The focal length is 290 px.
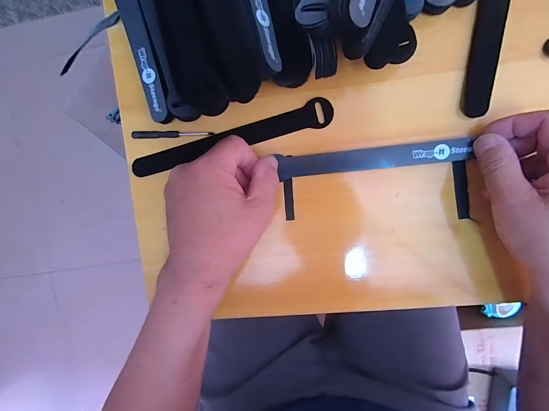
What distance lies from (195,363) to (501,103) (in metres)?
0.342

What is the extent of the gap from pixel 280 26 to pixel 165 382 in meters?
0.293

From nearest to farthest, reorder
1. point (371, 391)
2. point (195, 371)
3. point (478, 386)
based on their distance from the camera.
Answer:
point (195, 371), point (371, 391), point (478, 386)

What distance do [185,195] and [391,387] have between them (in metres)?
0.343

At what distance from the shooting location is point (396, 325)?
1.285ft

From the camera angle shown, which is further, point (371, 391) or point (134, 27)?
point (371, 391)

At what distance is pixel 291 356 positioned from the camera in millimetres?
410

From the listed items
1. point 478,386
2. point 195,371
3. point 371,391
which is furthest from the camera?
point 478,386

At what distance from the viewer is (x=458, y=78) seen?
25.5 cm

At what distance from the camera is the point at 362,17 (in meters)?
0.184

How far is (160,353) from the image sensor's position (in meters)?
0.218

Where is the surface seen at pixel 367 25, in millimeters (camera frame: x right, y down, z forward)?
(60, -117, 188)

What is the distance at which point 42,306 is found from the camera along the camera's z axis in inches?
37.52

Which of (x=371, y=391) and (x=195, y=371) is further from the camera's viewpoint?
(x=371, y=391)

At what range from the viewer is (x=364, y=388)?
1.192 feet

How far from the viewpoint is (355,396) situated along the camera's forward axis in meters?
0.357

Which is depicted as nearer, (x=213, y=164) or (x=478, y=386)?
(x=213, y=164)

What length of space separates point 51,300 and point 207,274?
3.397 ft

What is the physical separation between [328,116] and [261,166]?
3.08 inches

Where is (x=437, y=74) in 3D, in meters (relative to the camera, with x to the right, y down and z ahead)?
(0.143, -0.116, 0.257)

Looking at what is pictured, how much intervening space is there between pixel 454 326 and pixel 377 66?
361 mm

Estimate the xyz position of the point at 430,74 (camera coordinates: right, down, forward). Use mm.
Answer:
(138, -116, 257)

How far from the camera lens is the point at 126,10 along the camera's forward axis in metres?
0.256
